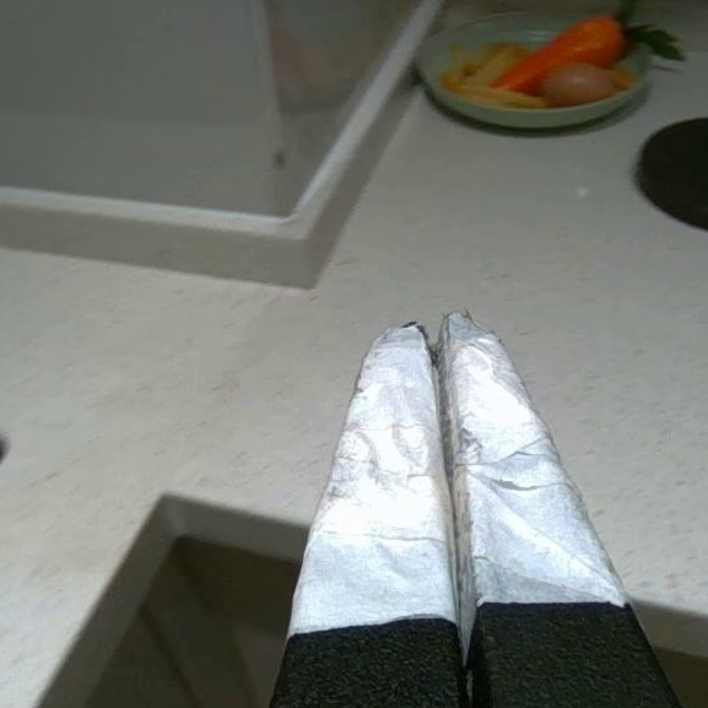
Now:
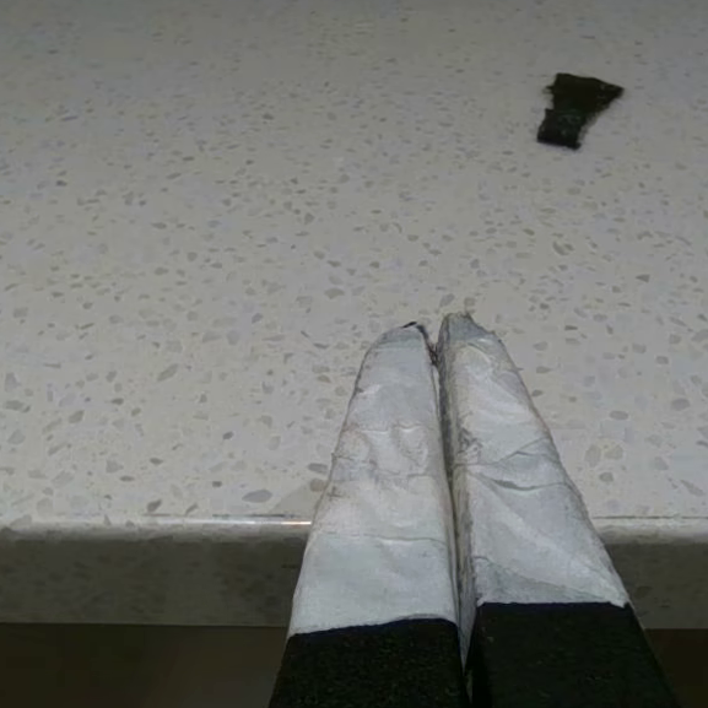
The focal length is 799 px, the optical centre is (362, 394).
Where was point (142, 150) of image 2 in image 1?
[569, 364]
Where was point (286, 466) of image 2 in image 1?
[654, 569]
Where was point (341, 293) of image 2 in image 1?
[681, 480]
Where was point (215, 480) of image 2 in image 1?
[622, 569]
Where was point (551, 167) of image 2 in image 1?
out of view
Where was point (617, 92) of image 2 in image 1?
out of view
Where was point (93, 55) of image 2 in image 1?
[531, 283]
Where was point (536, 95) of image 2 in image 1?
out of view
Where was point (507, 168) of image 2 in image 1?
out of view
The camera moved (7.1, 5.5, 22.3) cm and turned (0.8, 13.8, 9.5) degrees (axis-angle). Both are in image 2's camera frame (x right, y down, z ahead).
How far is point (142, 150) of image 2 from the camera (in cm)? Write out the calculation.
Match in image 1: (569, 364)
Lens distortion: small
Corrected for the turn = (569, 364) rotated by (-0.8, -13.8, -9.5) degrees = (366, 359)
Parallax in x = 366 - 142 = 224 px
Pixels from centre = 366 - 362 = 4 px
Depth = (focal length * move right - pixels from centre * move ahead) / parallax = (799 * 7.1 - 4 * 22.3) / 224 = (5672.9 - 89.2) / 224 = 5583.7 / 224 = 24.9 cm
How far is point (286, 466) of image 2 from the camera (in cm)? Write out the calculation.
Match in image 1: (654, 569)
Lens distortion: small
Corrected for the turn = (654, 569) rotated by (-0.8, -13.8, -9.5) degrees = (475, 538)
Parallax in x = 475 - 286 = 189 px
Pixels from centre = 475 - 362 = 113 px
Depth = (focal length * move right - pixels from centre * move ahead) / parallax = (799 * 7.1 - 113 * 22.3) / 189 = (5672.9 - 2519.9) / 189 = 3153 / 189 = 16.7 cm
